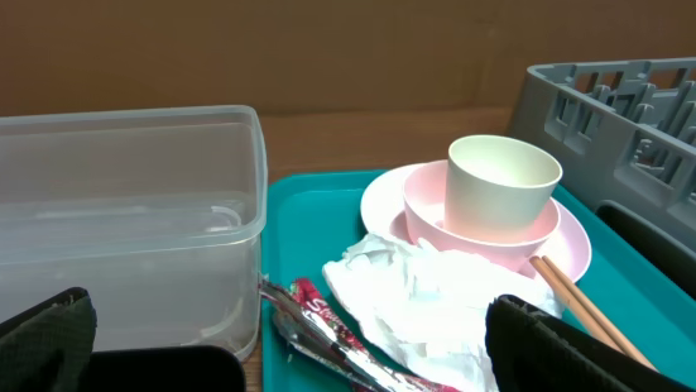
Along the gripper's pointing direction, the white napkin at (416,292) lies ahead of the fingertips by 128 mm.
Measured from the fingertips, the pink plate at (567,248) is 331 mm away.
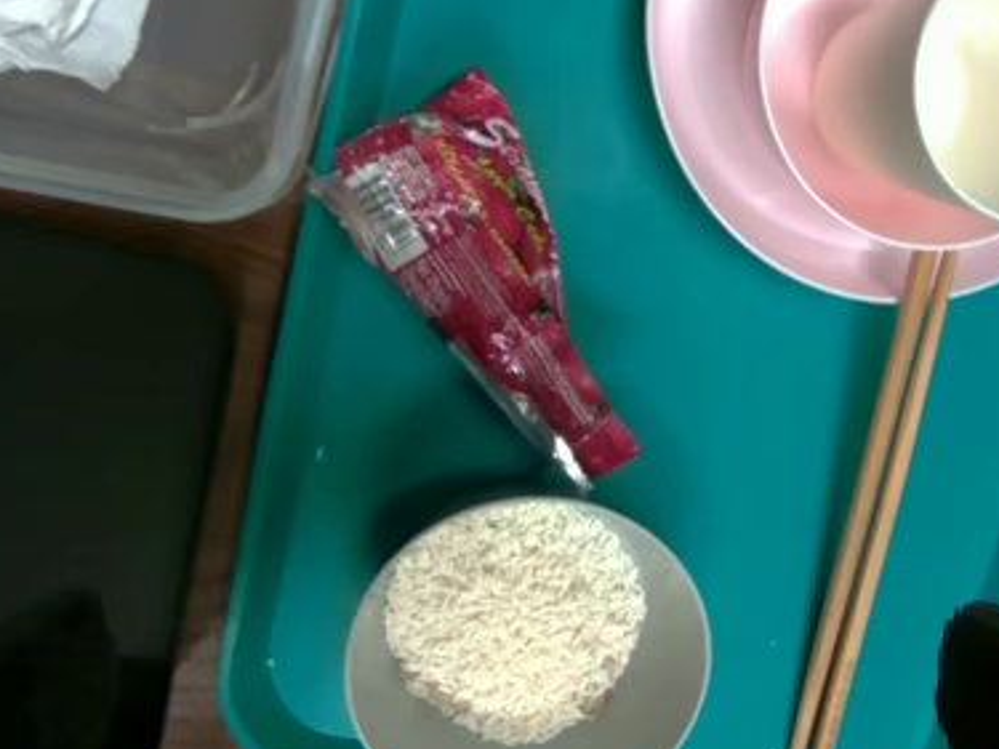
Along the gripper's pointing direction, the red shiny snack wrapper at (430,190) lies ahead of the fingertips by 194 mm.
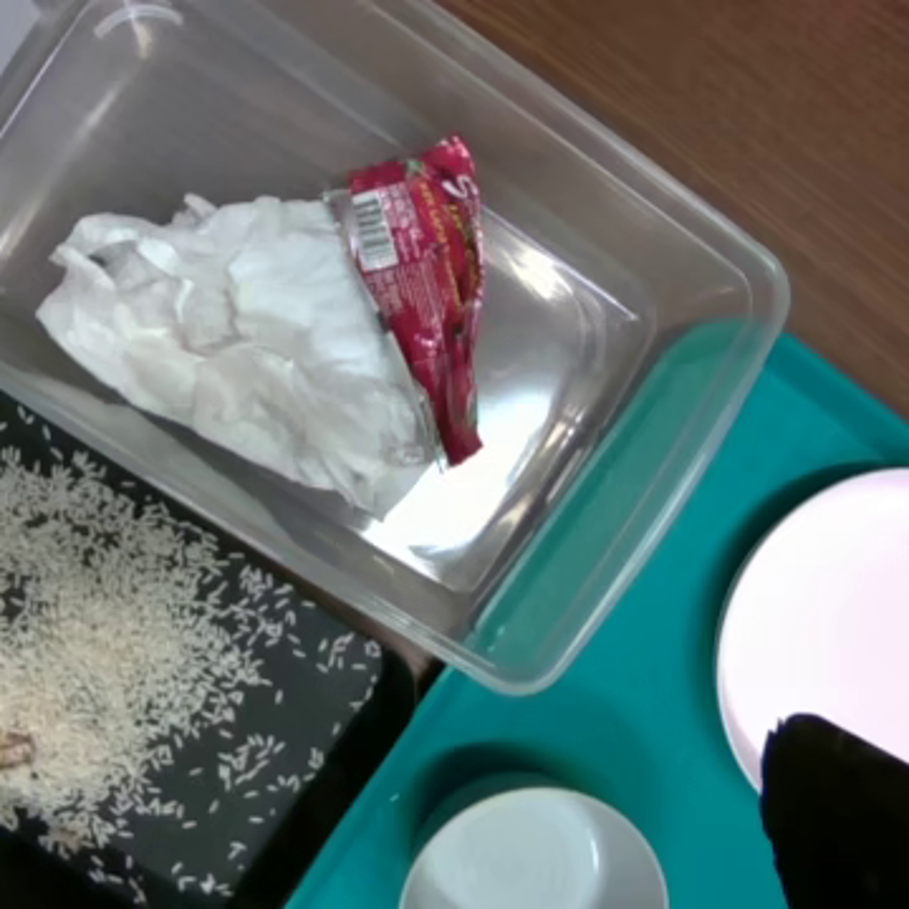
Along the gripper's pointing direction, the white bowl at (539,849) lies ahead of the fingertips by 202 mm.
